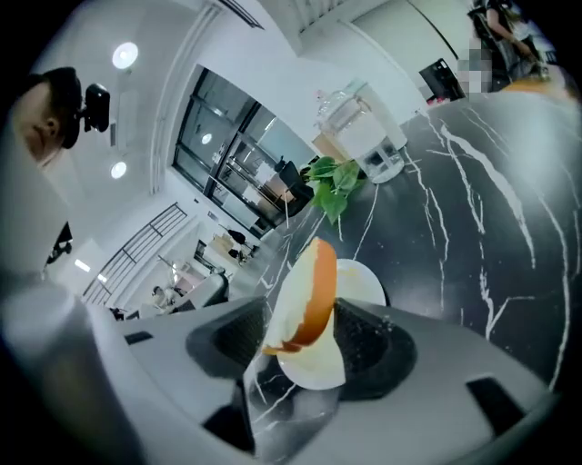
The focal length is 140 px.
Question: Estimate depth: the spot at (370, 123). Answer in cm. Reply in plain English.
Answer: Relative to the camera, the spot at (370, 123) sits at a depth of 17.6 centimeters.

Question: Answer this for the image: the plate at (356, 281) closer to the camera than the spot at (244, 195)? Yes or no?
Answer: Yes.

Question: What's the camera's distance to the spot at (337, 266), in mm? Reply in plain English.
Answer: The estimated depth of the spot at (337, 266) from the camera is 180 millimeters.

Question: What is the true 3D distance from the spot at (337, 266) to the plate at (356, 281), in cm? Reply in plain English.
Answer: The vector from the spot at (337, 266) to the plate at (356, 281) has a length of 3.9 centimeters.

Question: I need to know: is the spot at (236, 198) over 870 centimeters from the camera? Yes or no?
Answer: No.

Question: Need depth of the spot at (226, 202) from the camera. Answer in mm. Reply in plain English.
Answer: The distance between the lens and the spot at (226, 202) is 4105 millimeters.

